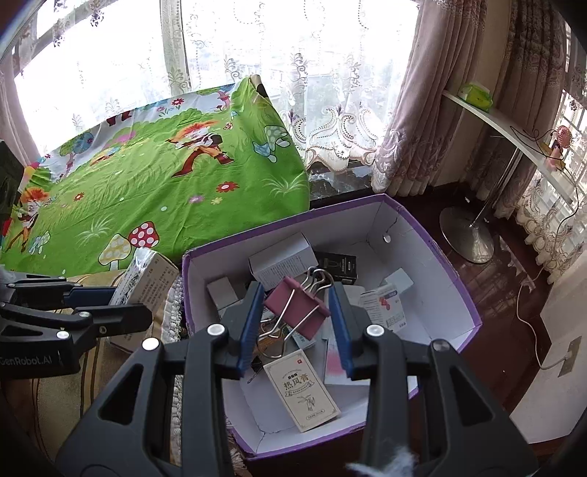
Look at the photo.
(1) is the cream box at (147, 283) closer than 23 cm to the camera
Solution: Yes
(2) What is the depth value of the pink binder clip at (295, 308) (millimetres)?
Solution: 107 mm
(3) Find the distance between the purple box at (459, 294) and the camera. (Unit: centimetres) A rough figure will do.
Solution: 22 cm
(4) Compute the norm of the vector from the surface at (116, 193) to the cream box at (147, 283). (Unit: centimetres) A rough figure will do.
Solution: 35 cm
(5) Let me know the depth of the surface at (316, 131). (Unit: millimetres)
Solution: 948 mm
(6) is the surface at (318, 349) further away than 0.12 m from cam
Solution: Yes
